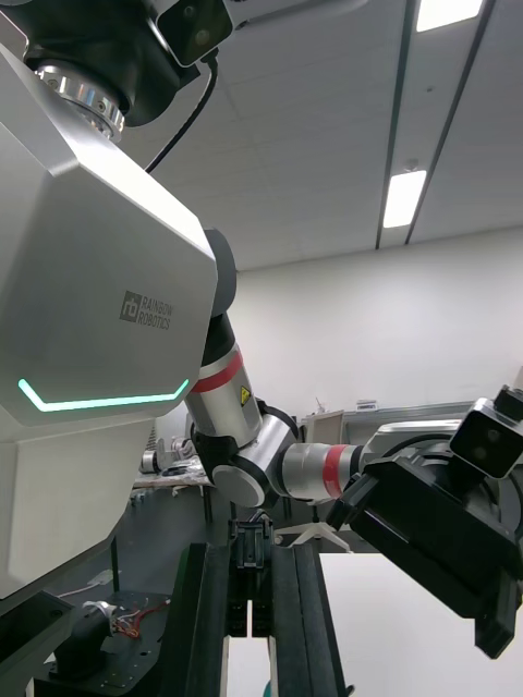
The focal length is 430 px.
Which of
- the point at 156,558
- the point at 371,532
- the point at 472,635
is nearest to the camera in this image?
the point at 371,532

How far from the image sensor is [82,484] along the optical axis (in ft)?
0.83

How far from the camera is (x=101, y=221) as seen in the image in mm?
200

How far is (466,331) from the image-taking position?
15.520ft

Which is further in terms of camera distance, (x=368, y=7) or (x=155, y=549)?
(x=155, y=549)

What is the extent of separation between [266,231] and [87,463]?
14.934 ft

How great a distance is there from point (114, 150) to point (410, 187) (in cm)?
407.9

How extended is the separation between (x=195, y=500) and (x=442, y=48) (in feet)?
15.03

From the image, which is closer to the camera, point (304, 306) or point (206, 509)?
point (206, 509)

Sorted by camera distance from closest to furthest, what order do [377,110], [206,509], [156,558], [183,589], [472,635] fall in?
[183,589] < [472,635] < [377,110] < [156,558] < [206,509]

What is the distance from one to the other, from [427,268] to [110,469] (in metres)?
5.26

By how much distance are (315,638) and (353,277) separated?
17.738ft

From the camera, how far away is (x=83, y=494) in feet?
0.84

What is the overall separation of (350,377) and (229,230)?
2185 millimetres

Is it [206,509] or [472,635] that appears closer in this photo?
[472,635]

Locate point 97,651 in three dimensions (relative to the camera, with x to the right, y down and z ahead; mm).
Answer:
(-637, 1221, 1708)

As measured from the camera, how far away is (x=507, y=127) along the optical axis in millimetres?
3023

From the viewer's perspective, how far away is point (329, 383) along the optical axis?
513.7 centimetres

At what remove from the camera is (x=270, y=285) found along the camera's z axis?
5624 millimetres

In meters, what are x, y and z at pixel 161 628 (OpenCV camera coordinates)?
(-0.426, 1.273, 1.929)

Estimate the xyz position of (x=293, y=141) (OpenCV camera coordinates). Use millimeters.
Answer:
(273, -1491, 3042)

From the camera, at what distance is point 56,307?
0.18 metres

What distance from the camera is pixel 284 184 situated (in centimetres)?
366.1
